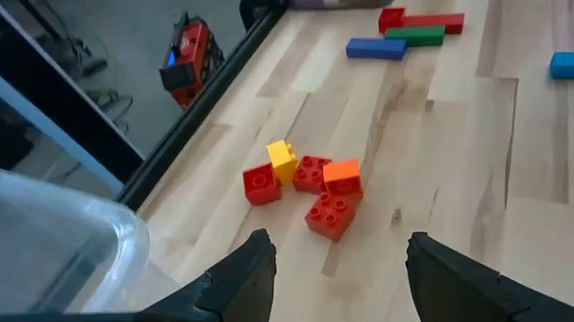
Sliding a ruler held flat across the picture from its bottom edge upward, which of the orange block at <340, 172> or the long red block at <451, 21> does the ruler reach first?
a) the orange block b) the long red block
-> a)
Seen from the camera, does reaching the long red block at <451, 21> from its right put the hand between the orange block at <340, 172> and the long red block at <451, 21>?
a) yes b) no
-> b)
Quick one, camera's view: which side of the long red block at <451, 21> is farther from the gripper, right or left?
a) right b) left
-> a)
